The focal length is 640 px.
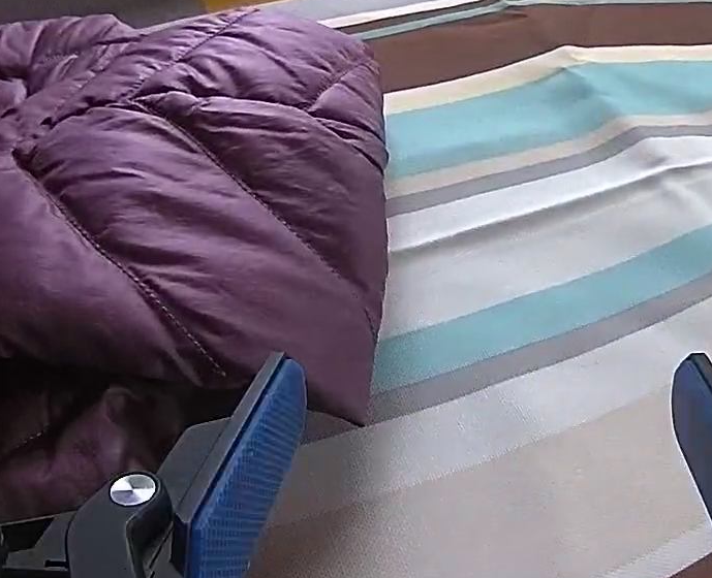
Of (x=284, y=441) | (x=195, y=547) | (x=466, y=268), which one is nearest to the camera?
(x=195, y=547)

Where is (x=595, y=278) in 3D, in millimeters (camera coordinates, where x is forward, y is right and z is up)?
(186, 73, 2)

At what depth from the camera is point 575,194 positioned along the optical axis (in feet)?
0.69

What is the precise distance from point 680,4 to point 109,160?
0.33 metres

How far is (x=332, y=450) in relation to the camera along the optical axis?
159 mm

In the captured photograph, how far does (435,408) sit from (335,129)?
0.08m

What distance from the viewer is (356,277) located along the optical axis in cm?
16.4

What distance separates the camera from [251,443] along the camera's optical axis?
10.0 centimetres

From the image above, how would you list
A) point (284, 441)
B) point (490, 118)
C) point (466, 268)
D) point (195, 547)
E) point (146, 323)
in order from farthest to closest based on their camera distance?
1. point (490, 118)
2. point (466, 268)
3. point (146, 323)
4. point (284, 441)
5. point (195, 547)

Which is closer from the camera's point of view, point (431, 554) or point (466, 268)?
point (431, 554)

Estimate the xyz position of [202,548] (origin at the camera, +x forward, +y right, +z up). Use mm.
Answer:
(79, -22, -35)

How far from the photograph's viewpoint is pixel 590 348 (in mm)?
169

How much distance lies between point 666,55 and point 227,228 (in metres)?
0.24

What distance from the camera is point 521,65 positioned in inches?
10.55

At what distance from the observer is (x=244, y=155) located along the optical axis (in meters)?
0.17

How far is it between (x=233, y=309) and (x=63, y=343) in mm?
42

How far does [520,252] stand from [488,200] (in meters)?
0.03

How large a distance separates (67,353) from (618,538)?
132mm

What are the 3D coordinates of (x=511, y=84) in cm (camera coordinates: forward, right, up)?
(26.0, 6.6, 8.9)

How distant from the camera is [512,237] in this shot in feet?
0.66

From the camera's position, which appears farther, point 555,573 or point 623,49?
point 623,49

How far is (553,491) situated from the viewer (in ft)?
0.47

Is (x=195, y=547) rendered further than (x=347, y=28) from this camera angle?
No
